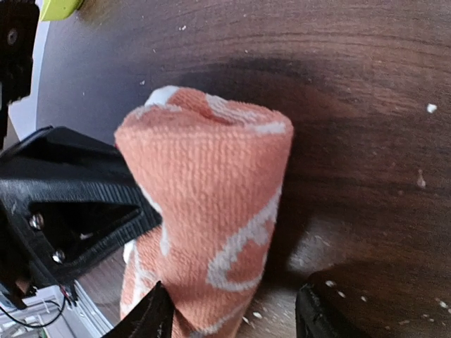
left shift needed to align gripper with the green bowl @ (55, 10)?
A. No
B. Yes
B
Advance the TCP 100 millimetres along its approach direction: would it remain short of the green bowl?
A. Yes
B. No
A
To get my fingers lined up with the salmon towel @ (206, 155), which way and how far do I move sideways (mm)?
7 millimetres to the left.
